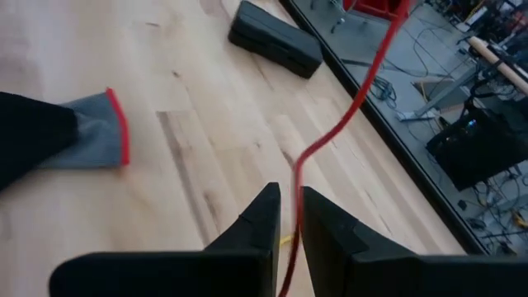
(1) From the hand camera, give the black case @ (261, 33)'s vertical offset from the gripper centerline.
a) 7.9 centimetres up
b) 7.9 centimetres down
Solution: a) 7.9 centimetres up
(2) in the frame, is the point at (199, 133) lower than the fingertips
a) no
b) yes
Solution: a) no
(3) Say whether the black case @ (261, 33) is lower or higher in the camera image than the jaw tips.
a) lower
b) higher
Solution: b) higher
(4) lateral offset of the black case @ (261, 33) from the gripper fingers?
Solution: 1.8 centimetres to the left
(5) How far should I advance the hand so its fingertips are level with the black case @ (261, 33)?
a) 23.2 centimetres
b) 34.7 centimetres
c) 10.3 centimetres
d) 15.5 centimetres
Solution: b) 34.7 centimetres
